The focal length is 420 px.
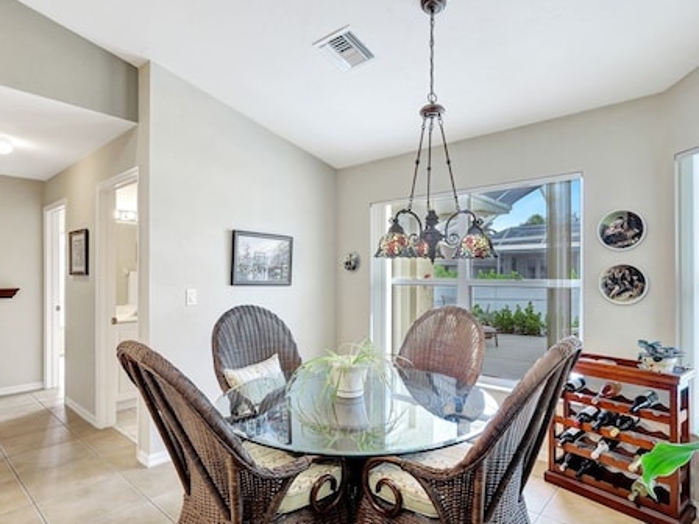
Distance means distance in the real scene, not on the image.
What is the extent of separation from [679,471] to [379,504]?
1.63m

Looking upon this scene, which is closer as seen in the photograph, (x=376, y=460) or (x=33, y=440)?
(x=376, y=460)

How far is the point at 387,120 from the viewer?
10.6 feet

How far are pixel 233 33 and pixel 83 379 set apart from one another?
3214mm

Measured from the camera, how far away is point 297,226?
3945 mm

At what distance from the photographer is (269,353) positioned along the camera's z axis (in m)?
2.83

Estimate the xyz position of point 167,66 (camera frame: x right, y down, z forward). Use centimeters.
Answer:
(-124, -133, 299)

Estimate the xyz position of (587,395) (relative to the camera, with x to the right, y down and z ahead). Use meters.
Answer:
(1.44, 0.81, 2.48)

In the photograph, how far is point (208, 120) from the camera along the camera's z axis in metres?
3.26

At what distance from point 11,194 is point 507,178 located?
4993 mm

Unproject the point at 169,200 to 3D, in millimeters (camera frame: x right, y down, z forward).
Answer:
(-1252, -422, 3010)

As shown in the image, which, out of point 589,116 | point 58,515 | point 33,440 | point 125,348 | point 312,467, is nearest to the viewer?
point 125,348

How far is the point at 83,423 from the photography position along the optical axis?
372 cm

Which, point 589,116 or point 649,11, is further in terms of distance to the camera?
point 589,116

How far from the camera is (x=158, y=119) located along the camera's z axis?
2979mm

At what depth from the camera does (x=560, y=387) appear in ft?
4.91

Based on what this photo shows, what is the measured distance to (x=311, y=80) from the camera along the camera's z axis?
2.88 m

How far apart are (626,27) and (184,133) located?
2.74 metres

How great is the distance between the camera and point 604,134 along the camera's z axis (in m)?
2.70

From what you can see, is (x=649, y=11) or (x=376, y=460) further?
(x=649, y=11)

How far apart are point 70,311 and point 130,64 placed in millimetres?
2360

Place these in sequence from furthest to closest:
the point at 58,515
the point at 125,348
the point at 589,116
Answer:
the point at 589,116, the point at 58,515, the point at 125,348

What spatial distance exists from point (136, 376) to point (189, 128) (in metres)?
2.20
